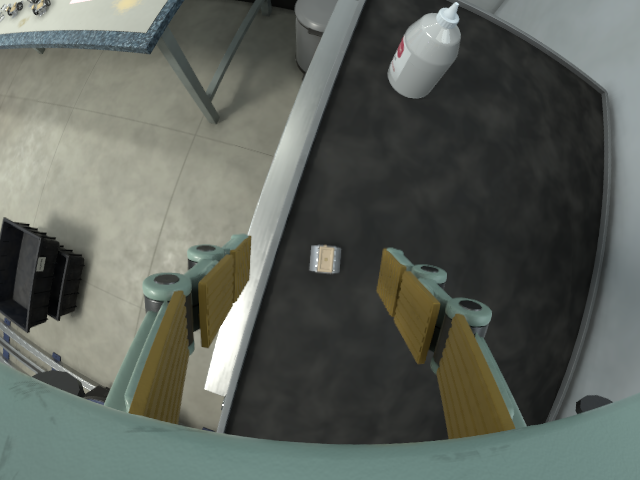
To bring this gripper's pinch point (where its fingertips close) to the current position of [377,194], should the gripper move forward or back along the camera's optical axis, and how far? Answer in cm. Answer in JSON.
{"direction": "forward", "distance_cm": 14.4}

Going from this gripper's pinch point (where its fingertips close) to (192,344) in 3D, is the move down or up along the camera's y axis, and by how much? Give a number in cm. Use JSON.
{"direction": "down", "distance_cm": 2.4}

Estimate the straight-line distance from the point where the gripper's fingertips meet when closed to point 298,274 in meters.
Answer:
0.138

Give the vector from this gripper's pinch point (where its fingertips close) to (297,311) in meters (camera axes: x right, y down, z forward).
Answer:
(-0.021, 0.053, 0.133)

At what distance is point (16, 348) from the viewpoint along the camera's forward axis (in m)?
1.176

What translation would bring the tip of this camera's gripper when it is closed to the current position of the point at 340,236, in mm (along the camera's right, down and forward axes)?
(24, -26, 140)

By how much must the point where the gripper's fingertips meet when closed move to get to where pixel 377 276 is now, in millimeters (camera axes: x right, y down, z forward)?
(64, 17, 140)

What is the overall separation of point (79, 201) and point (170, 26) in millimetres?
1013

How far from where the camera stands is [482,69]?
14.18 inches

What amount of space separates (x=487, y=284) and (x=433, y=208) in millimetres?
114

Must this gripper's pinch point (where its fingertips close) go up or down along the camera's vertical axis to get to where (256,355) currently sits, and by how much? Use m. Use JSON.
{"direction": "down", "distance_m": 0.103}

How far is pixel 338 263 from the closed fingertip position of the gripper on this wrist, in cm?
13.3

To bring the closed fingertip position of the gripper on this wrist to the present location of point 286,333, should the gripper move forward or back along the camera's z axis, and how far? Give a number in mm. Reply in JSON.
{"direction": "forward", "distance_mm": 132}

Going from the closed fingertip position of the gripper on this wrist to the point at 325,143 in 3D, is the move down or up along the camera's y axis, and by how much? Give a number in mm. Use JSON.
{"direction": "up", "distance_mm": 128}

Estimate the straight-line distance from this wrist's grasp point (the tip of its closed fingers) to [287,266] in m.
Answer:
0.139

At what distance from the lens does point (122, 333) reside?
123.1 cm

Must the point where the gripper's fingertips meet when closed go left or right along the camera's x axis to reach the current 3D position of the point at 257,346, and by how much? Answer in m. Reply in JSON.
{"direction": "left", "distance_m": 0.065}

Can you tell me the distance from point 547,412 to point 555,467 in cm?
50.2

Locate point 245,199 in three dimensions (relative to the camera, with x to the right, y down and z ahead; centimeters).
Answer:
(-30.6, -16.6, 129.0)

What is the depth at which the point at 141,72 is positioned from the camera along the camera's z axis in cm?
128.9
